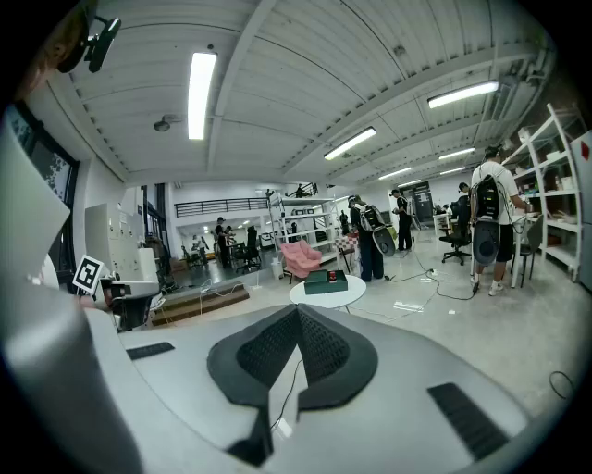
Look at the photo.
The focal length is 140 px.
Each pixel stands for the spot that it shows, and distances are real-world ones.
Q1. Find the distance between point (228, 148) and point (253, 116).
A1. 0.98 m.

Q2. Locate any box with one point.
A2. (324, 282)

